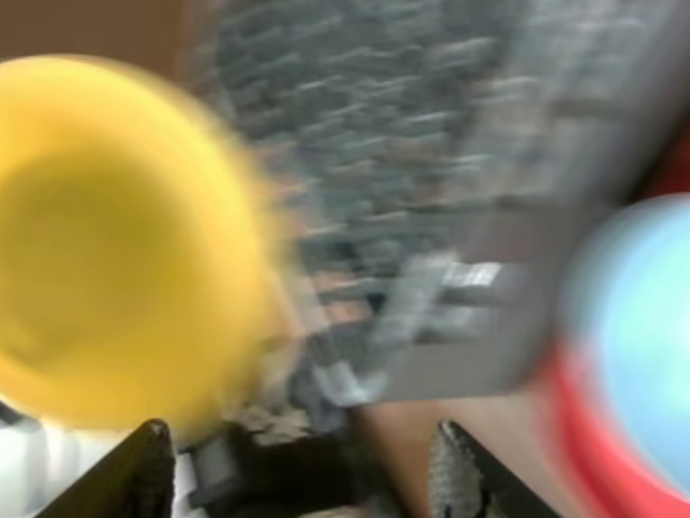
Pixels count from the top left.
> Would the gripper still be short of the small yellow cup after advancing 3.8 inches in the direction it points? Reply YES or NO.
NO
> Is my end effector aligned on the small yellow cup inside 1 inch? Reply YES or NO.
NO
